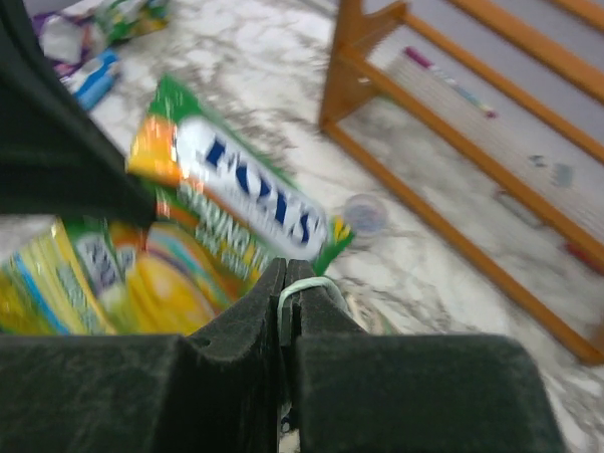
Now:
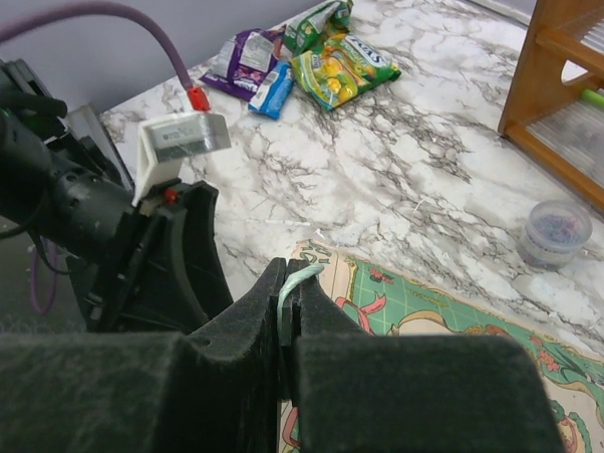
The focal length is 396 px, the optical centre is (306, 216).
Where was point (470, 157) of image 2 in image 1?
[295, 152]
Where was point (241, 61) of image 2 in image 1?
[45, 50]
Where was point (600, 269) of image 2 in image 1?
[397, 243]
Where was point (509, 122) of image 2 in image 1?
[324, 118]
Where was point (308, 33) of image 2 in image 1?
[119, 20]
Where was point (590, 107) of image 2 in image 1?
[386, 101]
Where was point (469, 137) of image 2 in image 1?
[292, 132]
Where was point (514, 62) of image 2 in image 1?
[327, 57]
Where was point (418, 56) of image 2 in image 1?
[242, 47]
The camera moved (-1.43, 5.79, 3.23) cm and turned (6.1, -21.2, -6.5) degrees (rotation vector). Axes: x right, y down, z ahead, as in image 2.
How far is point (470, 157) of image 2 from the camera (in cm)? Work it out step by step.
In image 1: (295, 152)
Lens distortion: small
With the camera's turn undone = (295, 152) rotated by (-6.1, 21.2, 6.5) degrees = (452, 200)
Parallax in y = 200 - 157 = 43 px
Pixels from centre = 200 - 216 = -16 px
Depth = (focal length × move down - pixels from centre × move ahead) / parallax = (396 × 5.79 - (-16) × 3.23) / 43 = (2292.84 - (-51.68)) / 43 = 2344.52 / 43 = 54.5 cm
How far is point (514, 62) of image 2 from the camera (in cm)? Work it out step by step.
In image 1: (327, 57)
Lens distortion: small
With the camera's turn undone = (327, 57) rotated by (-6.1, 21.2, 6.5) degrees = (498, 103)
Parallax in y = 103 - 62 = 41 px
Pixels from centre = 103 - 216 = -113 px
Depth = (focal length × move down - pixels from centre × move ahead) / parallax = (396 × 5.79 - (-113) × 3.23) / 41 = (2292.84 - (-364.99)) / 41 = 2657.83 / 41 = 64.8 cm
